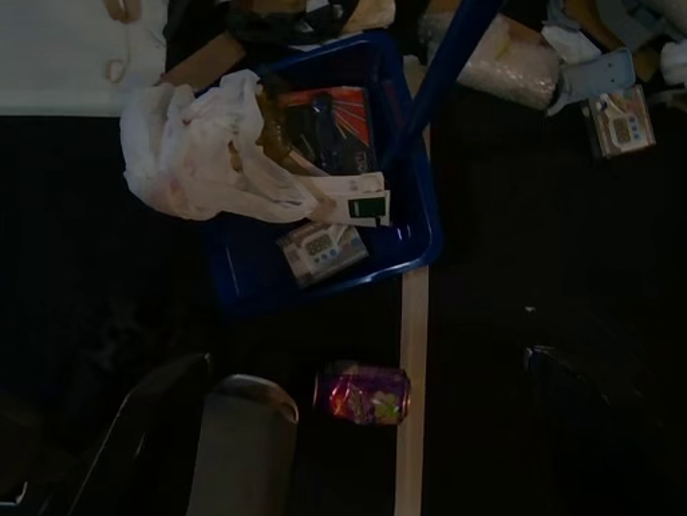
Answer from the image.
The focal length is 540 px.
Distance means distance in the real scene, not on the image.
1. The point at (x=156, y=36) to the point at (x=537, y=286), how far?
roughly 22.8 inches
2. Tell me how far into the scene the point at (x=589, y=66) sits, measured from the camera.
25.2 inches, roughly.
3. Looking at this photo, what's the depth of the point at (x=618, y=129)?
I'd say 24.8 inches.
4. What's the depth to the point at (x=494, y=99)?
25.9 inches or so.
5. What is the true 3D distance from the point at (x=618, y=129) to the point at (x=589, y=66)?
Close to 3.2 inches.
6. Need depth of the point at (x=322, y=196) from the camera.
21.8 inches or so.
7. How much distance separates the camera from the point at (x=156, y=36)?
The camera is 27.3 inches from the point at (x=156, y=36).
